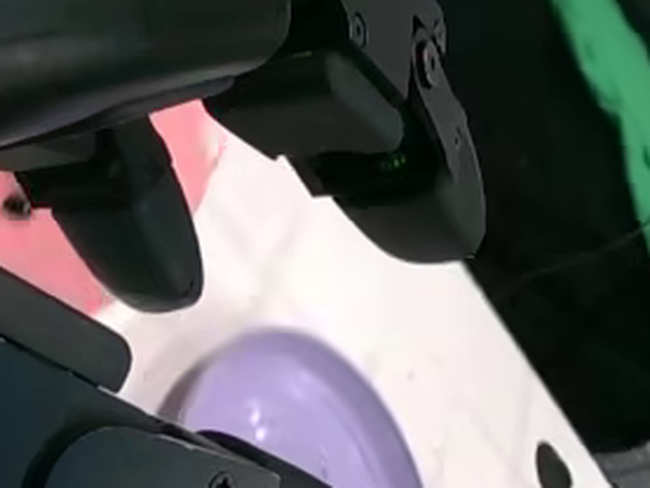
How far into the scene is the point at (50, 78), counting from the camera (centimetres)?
7.5 centimetres
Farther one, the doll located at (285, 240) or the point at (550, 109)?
not in this picture
